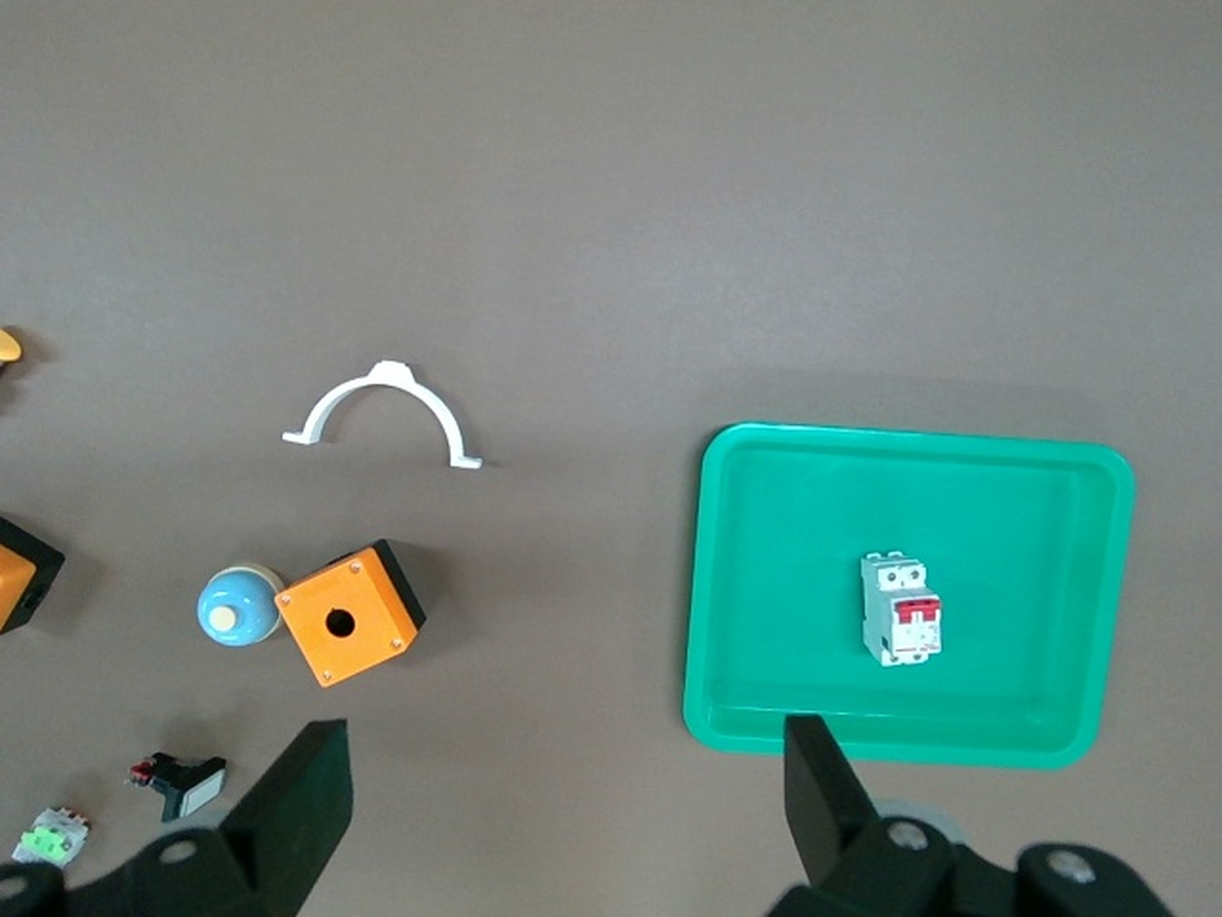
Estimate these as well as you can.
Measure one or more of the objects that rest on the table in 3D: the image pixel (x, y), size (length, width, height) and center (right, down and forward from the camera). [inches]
- blue round button: [237, 606], [2.2, 2.2, 1.7], [-11.2, 4.4, 22.7] in
- white curved handle: [396, 375], [5.9, 2.8, 0.8], [-6.7, -1.5, 22.3] in

